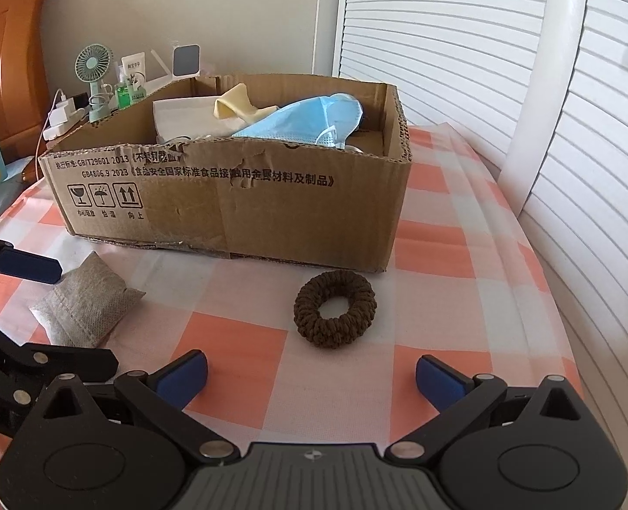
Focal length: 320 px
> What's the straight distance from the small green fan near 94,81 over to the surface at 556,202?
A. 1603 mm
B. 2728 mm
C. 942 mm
C
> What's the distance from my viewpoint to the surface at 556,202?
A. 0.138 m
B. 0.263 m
B
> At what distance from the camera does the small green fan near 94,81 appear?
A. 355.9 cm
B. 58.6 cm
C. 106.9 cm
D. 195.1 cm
B
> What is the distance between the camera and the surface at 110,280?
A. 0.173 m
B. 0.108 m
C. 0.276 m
A
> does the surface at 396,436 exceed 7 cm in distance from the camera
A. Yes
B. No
A
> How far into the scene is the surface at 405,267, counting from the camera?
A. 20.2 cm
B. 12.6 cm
A
